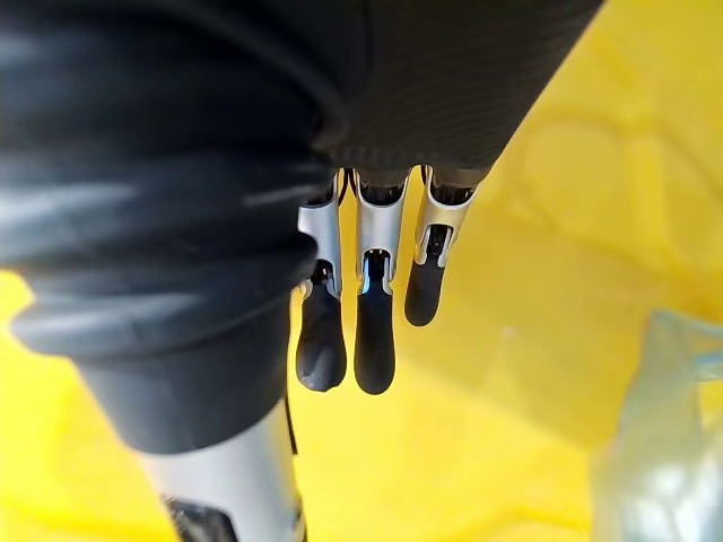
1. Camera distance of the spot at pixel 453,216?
12.0 cm
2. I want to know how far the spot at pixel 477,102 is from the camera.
6.0 cm
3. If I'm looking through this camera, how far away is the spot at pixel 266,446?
6.4 cm
